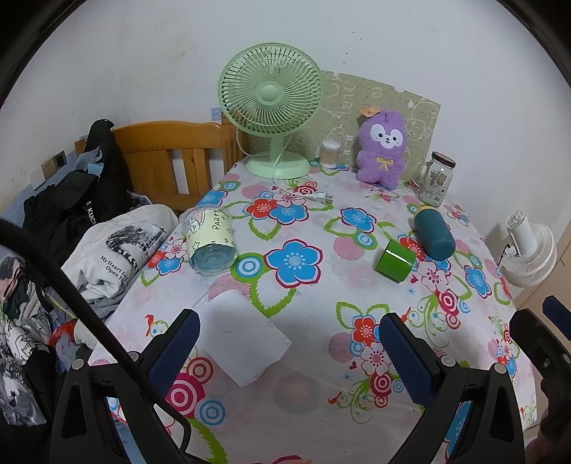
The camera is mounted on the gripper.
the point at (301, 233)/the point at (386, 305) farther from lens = point at (301, 233)
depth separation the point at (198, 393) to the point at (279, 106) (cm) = 19
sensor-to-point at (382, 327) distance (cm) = 11
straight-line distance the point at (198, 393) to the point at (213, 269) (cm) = 17
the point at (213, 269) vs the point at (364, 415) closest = point at (364, 415)
